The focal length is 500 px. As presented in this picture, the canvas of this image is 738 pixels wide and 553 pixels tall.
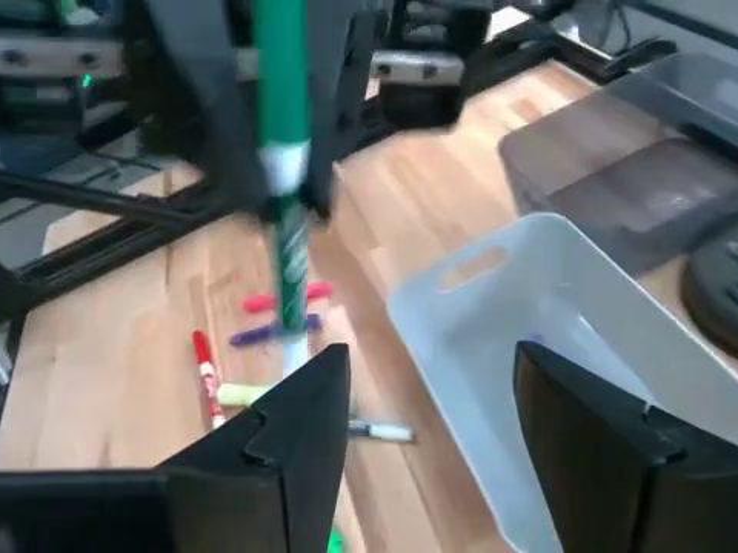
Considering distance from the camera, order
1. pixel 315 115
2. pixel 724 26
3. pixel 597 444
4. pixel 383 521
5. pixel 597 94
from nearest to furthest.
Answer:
pixel 597 444 < pixel 315 115 < pixel 383 521 < pixel 597 94 < pixel 724 26

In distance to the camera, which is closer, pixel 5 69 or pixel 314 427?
pixel 314 427

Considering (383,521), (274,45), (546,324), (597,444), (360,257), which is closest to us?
(597,444)

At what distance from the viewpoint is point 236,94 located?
138mm

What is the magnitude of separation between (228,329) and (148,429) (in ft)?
0.36

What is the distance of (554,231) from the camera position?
0.34 m

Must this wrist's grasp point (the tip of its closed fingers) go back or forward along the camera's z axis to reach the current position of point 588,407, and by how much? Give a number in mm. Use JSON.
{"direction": "back", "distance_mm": 37}

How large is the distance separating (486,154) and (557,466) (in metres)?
0.49

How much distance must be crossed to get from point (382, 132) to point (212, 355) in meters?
0.33

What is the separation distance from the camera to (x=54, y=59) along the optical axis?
0.16 metres

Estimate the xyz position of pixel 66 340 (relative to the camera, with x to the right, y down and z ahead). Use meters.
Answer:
(-0.333, 0.071, 0.561)

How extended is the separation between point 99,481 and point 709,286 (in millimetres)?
380

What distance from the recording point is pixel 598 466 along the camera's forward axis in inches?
2.73

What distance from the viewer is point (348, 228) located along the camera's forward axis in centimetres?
53.1

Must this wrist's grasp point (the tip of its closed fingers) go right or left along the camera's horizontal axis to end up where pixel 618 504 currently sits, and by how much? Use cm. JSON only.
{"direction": "right", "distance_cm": 1.8}

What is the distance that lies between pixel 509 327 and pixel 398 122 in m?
0.21

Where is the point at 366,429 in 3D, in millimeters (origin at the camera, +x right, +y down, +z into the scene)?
(-1, 112, 364)

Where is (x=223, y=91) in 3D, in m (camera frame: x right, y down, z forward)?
(-0.040, -0.051, 0.137)

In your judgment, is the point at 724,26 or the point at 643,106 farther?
the point at 724,26

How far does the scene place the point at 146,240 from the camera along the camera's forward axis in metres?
0.61

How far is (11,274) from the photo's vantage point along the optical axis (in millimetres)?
596

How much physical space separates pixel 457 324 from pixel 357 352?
9.0 centimetres

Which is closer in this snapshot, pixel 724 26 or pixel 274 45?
pixel 274 45

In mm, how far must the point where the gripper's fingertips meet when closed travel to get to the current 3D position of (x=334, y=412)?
31

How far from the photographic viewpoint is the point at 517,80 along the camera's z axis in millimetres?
609

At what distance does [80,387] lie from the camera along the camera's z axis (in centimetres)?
50.1

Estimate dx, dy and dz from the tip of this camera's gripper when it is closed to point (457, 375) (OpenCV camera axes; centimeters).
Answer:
(5.1, 5.6, 26.2)
